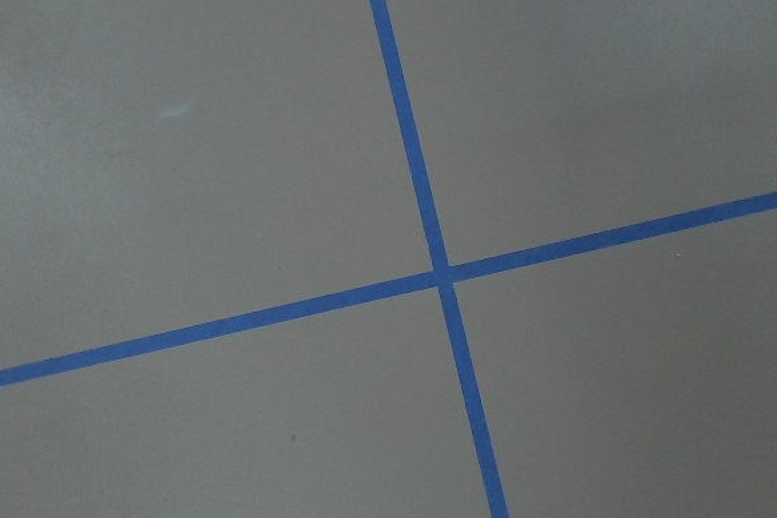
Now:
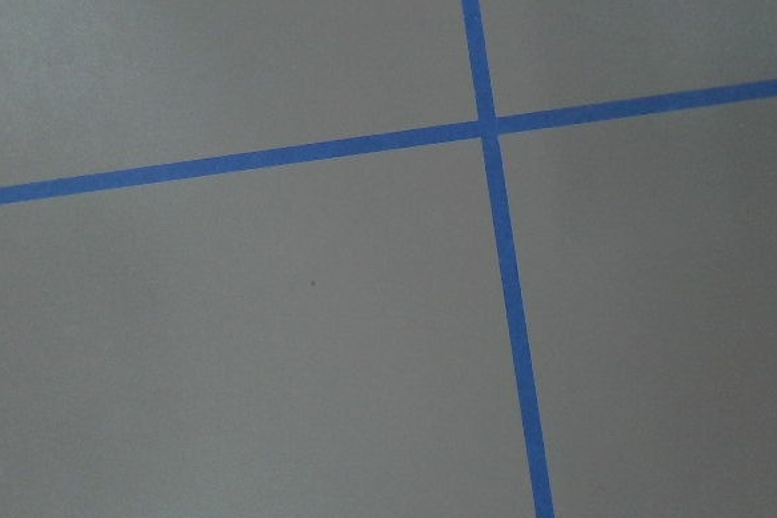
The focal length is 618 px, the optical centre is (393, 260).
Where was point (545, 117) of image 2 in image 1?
[496, 262]
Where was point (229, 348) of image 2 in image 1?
[222, 505]
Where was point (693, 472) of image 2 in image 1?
out of view
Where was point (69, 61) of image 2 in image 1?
[52, 247]
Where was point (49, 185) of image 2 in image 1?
[43, 365]
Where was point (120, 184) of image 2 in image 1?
[108, 358]
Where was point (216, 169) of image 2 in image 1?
[196, 337]
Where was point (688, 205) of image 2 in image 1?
[635, 333]
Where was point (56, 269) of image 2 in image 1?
[55, 443]
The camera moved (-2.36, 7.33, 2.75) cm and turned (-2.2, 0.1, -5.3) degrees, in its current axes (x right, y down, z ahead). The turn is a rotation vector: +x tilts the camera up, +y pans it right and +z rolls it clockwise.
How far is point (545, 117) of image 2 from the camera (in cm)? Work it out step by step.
In image 1: (496, 262)
Lens distortion: small
With the camera's turn undone = (496, 262) rotated by (2.2, -0.1, 5.3) degrees = (495, 248)
Disparity in y = 248 - 117 = 131 px
Pixels from centre = 248 - 260 = -12 px
Depth = (focal length * move down - pixels from centre * move ahead) / disparity = (618 * 7.33 - (-12) * 2.75) / 131 = (4529.94 - (-33)) / 131 = 4562.94 / 131 = 34.8 cm
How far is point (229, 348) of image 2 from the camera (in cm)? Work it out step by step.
In image 1: (222, 505)
Lens distortion: small
With the camera's turn undone = (222, 505) rotated by (2.2, -0.1, 5.3) degrees = (203, 462)
Disparity in y = 462 - 348 = 114 px
Pixels from centre = 462 - 260 = 202 px
Depth = (focal length * move down - pixels from centre * move ahead) / disparity = (618 * 7.33 - 202 * 2.75) / 114 = (4529.94 - 555.5) / 114 = 3974.44 / 114 = 34.9 cm
